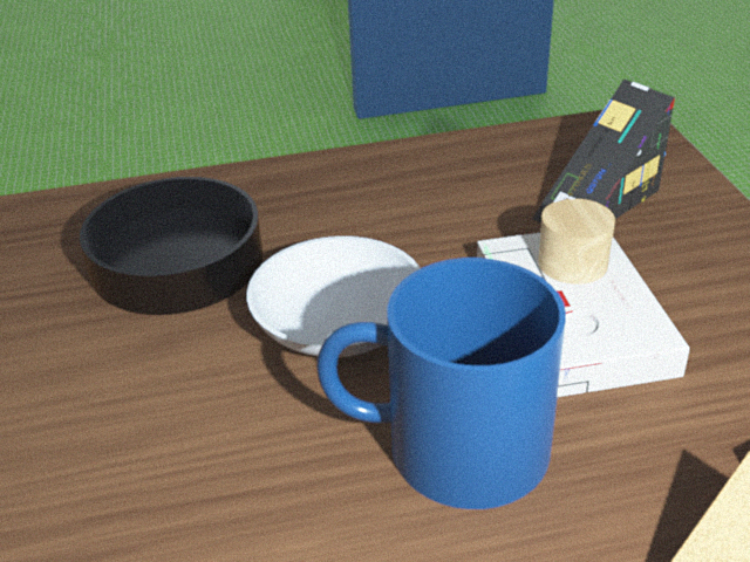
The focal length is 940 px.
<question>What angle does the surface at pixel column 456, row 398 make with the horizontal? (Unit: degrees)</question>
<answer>90</answer>
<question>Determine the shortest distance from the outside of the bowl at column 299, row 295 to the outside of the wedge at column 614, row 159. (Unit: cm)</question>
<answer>12.1</answer>
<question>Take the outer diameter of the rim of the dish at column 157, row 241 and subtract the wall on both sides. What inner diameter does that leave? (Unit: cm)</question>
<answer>11.0</answer>
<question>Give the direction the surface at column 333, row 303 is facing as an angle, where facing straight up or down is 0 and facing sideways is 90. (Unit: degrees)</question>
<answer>0</answer>
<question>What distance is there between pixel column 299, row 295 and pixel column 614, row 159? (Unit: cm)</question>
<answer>23.8</answer>
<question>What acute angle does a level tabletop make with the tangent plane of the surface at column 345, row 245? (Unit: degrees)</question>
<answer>68</answer>
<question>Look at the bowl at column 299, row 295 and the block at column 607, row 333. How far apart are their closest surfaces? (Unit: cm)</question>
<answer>4.4</answer>
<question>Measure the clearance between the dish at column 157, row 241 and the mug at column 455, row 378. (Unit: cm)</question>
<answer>13.9</answer>
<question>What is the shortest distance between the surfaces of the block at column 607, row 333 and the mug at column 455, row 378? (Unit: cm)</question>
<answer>1.0</answer>
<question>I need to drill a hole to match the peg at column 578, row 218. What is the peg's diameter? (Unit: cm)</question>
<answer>4.3</answer>
